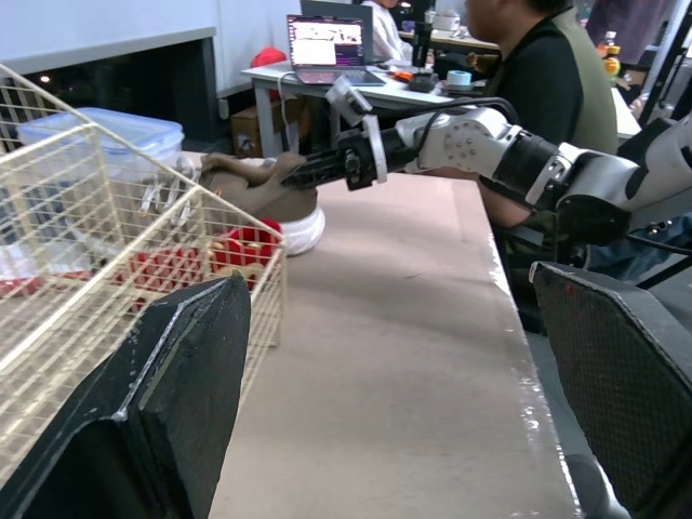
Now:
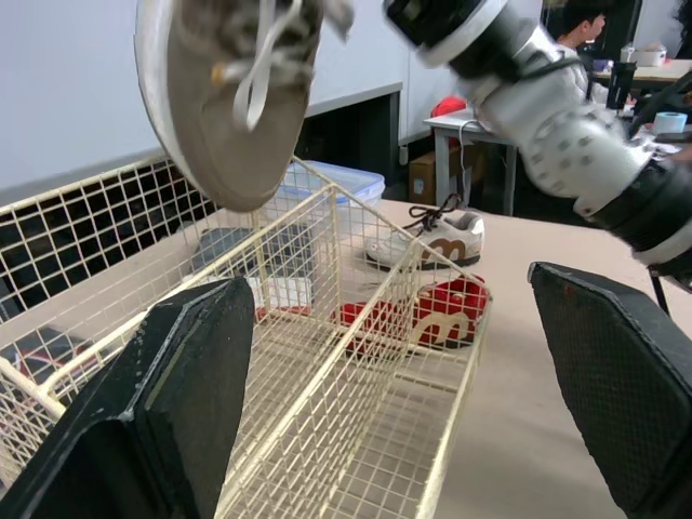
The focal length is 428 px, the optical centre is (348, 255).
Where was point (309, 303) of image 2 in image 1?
[90, 266]
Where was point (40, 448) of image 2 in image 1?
on the gripper
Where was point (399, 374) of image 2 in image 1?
hidden
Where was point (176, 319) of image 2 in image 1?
on the gripper
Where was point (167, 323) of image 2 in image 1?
on the gripper
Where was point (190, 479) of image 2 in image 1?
on the gripper
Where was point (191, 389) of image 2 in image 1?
on the gripper
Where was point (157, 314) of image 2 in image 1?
on the gripper
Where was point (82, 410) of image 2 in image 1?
on the gripper
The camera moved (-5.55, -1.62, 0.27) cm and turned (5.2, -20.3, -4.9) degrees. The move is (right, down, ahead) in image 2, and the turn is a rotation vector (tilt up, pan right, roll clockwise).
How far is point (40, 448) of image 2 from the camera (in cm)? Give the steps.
Same point in image 1: it moves with the camera, so can't triangulate
Depth ≈ 5.4 cm
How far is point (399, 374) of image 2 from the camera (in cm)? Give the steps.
Same point in image 1: hidden, so can't triangulate
Depth ≈ 39.4 cm
